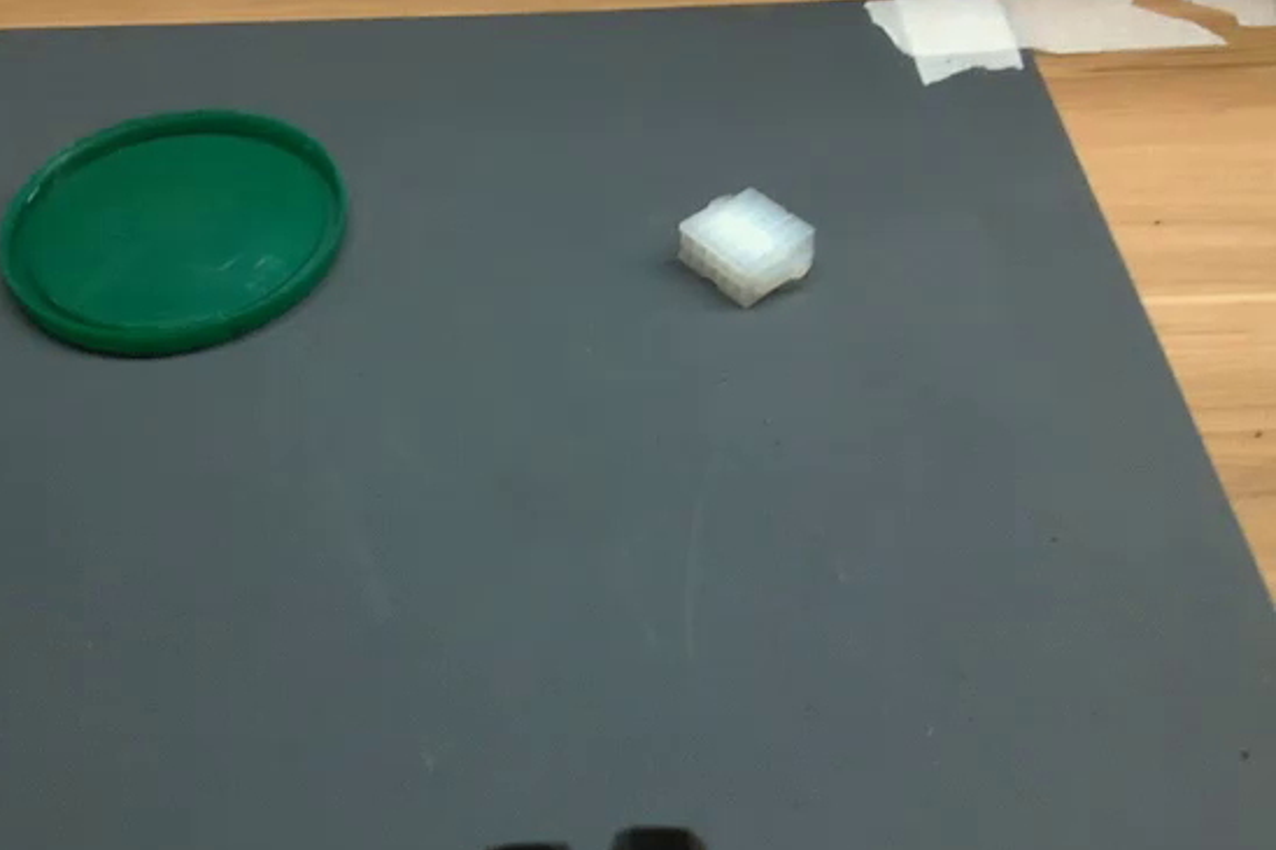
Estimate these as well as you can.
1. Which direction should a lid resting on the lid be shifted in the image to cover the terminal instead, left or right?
Right.
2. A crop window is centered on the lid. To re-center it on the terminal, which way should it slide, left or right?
Right.
